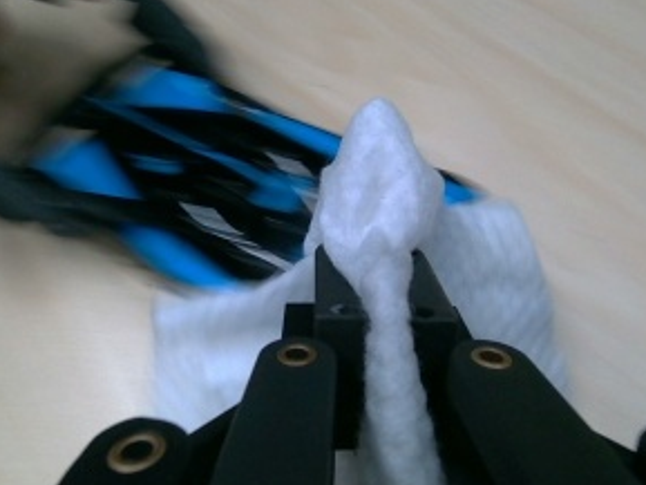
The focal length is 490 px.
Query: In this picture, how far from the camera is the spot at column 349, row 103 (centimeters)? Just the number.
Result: 18.5
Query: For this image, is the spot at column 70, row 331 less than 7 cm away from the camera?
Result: No
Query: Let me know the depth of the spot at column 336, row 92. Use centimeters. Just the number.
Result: 18.9
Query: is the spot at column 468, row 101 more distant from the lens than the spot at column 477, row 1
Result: No
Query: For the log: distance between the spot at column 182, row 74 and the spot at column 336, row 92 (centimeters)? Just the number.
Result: 5.9
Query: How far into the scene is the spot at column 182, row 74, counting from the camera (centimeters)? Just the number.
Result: 16.2
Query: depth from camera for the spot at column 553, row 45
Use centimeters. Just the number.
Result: 18.9
